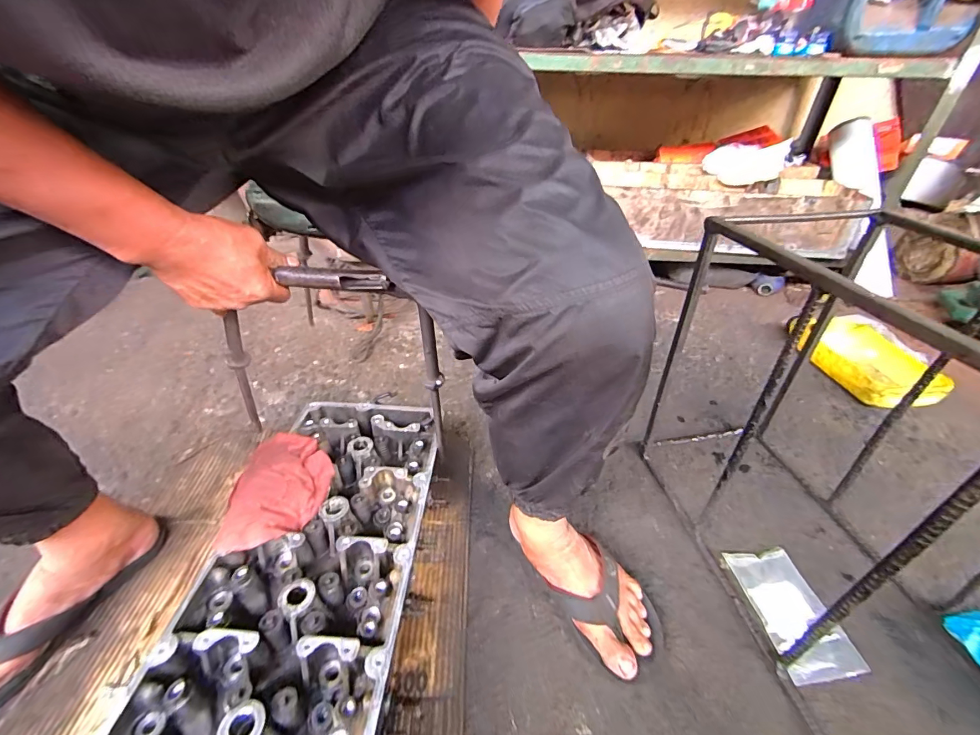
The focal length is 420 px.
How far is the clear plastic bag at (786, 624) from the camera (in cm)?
54.9
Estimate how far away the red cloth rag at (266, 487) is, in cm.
53.5
